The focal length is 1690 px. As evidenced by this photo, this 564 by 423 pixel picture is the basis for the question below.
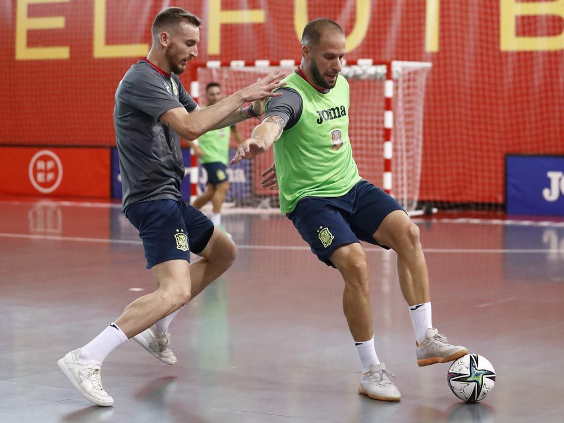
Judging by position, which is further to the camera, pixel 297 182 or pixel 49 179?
pixel 49 179

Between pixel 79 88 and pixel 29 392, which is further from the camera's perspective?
pixel 79 88

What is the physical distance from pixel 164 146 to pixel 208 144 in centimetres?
1447

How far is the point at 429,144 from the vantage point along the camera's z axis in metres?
30.7

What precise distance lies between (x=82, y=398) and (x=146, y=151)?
4.48 feet

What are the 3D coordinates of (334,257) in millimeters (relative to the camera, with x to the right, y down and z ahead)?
(286, 249, 9143)

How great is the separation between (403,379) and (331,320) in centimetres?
322

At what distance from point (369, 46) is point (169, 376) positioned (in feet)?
71.7

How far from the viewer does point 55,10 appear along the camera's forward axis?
120 feet

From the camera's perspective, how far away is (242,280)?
16.2 metres

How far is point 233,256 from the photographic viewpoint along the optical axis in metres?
10.2

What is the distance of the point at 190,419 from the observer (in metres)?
8.27

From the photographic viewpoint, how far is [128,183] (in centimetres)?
935

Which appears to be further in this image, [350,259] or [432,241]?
[432,241]

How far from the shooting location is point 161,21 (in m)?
9.18

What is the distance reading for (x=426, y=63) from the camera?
28888mm

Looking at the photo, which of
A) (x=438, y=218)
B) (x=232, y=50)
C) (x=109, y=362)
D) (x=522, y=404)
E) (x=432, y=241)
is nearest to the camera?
(x=522, y=404)

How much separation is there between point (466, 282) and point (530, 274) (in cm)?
118

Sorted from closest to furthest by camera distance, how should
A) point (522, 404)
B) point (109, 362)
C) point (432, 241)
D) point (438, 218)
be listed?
1. point (522, 404)
2. point (109, 362)
3. point (432, 241)
4. point (438, 218)

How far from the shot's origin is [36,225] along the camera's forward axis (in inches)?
987

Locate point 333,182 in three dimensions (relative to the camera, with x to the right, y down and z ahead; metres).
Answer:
(0.30, -0.17, 9.66)

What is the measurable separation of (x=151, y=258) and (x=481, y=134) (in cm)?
2150

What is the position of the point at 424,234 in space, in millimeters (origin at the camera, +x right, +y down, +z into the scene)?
(1982, 318, 23468)
